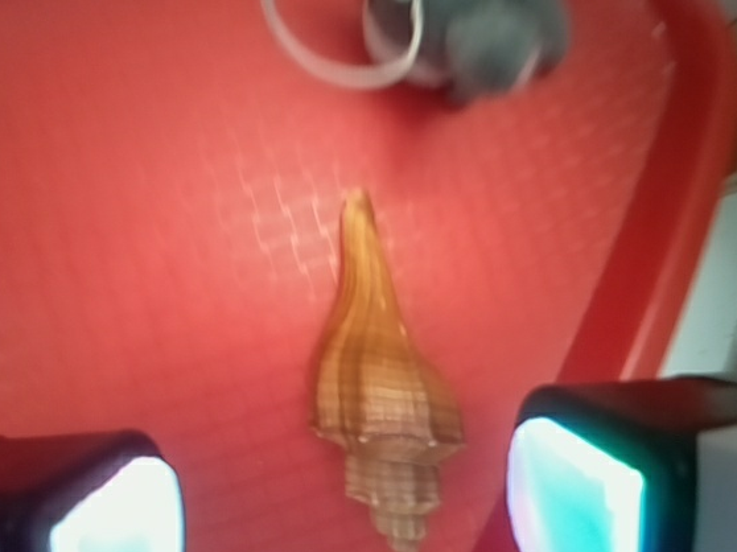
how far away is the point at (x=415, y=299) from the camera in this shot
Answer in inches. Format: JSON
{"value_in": 4.8}
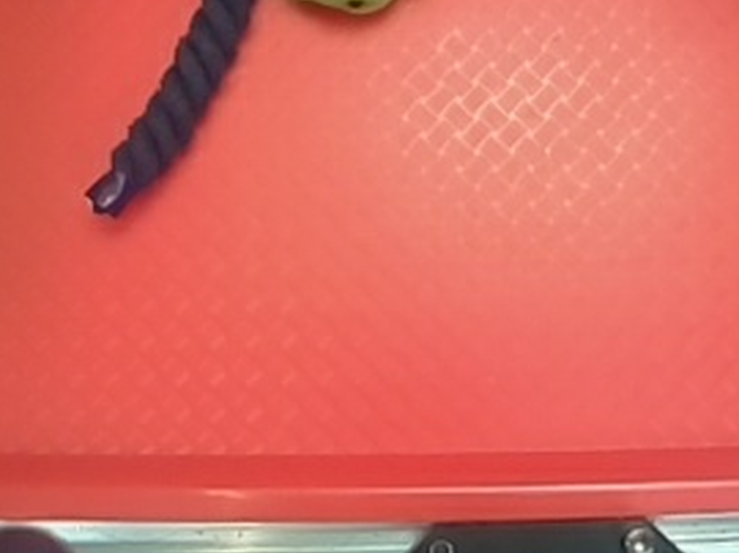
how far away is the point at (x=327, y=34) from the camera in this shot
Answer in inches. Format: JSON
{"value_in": 11.8}
